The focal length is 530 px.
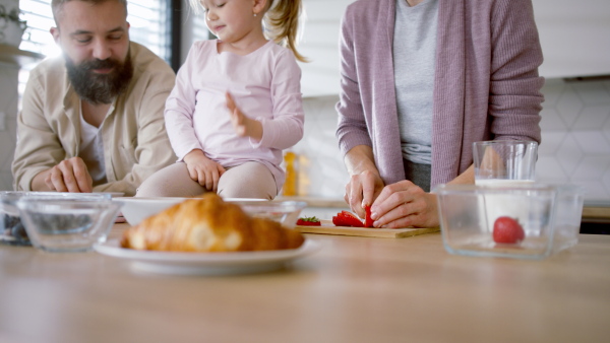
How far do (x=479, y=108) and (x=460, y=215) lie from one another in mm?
902

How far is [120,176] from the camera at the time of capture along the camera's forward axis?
1817mm

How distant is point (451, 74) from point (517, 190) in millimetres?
908

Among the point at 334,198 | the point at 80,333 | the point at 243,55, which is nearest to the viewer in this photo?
the point at 80,333

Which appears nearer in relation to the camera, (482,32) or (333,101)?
(482,32)

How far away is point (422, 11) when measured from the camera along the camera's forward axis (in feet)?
4.95

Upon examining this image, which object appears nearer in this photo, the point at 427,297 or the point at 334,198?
the point at 427,297

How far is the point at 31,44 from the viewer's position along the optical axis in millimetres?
2564

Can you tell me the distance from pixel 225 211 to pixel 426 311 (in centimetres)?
18

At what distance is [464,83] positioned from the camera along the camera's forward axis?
1388 mm

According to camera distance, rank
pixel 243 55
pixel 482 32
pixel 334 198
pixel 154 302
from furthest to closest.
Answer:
pixel 334 198, pixel 243 55, pixel 482 32, pixel 154 302

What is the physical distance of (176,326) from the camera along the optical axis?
0.31 m

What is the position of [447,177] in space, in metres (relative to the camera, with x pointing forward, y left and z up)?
(1.38, -0.37, -0.01)

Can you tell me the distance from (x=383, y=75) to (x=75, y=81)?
40.8 inches

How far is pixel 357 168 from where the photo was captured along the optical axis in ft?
4.81

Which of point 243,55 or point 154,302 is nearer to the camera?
point 154,302

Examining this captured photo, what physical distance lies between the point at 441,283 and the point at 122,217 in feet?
2.58

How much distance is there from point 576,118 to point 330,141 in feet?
4.41

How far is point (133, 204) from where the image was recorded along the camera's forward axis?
0.72 meters

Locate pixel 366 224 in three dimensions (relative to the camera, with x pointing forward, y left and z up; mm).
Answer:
(951, -111, -97)

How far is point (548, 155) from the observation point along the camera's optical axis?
2623 mm

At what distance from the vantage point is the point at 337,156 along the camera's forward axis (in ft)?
10.5

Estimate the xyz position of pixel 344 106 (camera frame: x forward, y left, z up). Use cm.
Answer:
(165, -12, 21)
